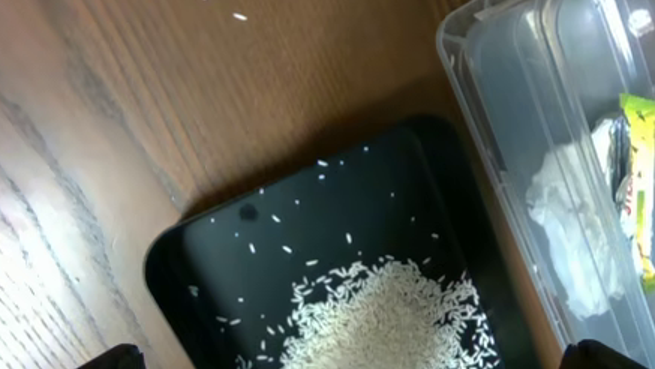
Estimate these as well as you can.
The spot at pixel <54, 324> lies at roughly 11.2 in from the camera.
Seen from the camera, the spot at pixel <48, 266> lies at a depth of 11.0 in.
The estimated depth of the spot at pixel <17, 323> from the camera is 11.0 in.
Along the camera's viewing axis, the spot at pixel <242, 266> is 11.8 in out.
